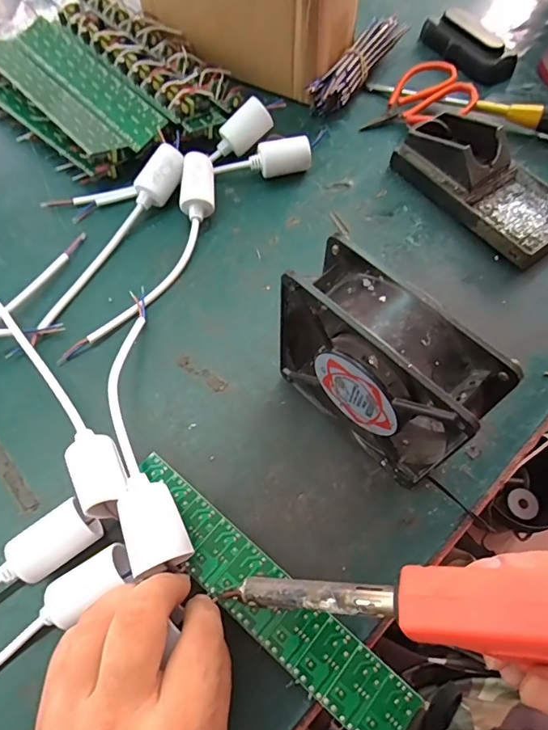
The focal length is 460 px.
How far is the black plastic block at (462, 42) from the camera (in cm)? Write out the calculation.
Endpoints: (430, 17), (509, 78)
Real size ≈ 10.9 cm
Size in pixels = √((509 - 430)² + (78 - 17)²) = 100 px
Distance from the camera = focal length · real size / size in pixels = 460 · 10.9 / 100 = 50.1 cm
